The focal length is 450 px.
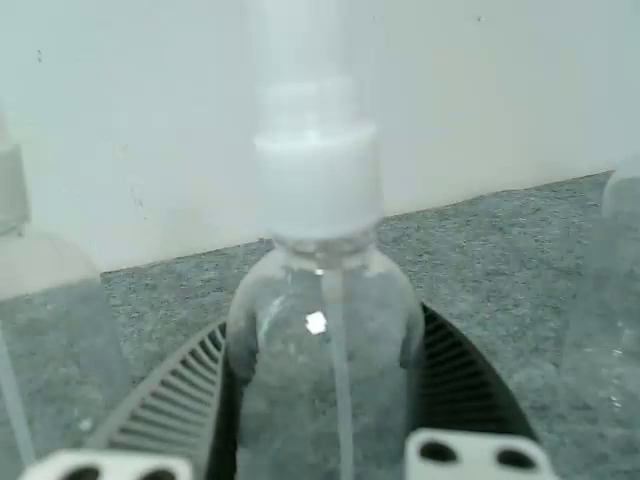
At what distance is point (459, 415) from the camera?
0.081 metres

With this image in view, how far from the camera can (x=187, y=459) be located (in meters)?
0.075

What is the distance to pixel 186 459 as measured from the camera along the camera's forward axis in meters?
0.075

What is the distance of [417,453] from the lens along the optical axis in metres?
0.071

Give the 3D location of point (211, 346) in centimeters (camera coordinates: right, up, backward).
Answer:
(-2.2, -2.5, -10.3)

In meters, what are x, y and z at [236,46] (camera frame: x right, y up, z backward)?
(-0.048, 0.123, -0.296)

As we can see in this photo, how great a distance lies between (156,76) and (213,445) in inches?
10.57

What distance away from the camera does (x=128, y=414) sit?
8.4 cm

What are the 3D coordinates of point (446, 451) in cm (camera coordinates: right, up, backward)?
(2.1, -3.4, -7.2)

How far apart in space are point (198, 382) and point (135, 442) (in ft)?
0.053

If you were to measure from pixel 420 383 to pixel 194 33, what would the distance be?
271 mm

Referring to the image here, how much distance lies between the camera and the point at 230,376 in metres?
0.099

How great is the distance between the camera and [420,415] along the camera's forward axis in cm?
8.4

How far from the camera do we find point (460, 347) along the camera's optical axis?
0.320 feet

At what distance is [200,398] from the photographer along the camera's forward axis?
88 millimetres

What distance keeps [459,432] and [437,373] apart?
1.7cm

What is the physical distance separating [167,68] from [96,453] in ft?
0.881

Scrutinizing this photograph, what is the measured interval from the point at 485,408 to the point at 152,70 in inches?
11.20
